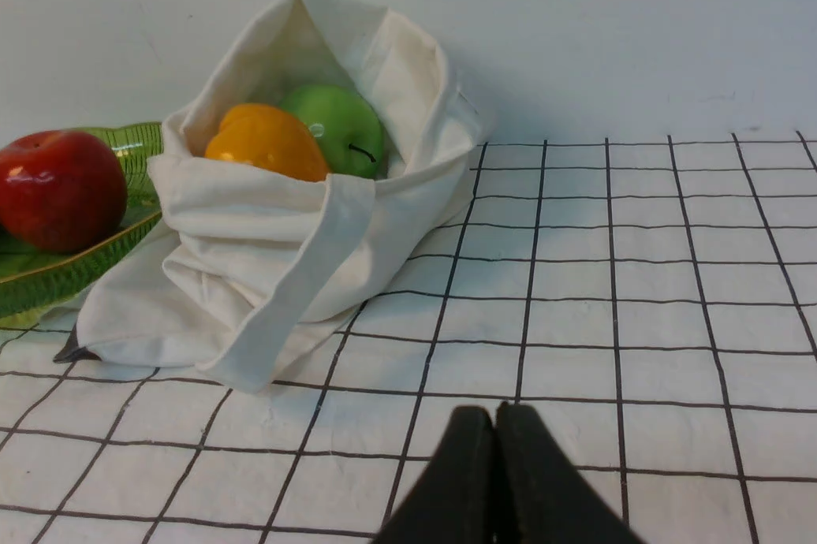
Where would you grab the fruit at (266, 143), its left or right side, to pull it in toward the middle of the image?
=> right
Once the photo is flipped left to right, which side of the frame holds the fruit at (266, 143), right or left?
=> right
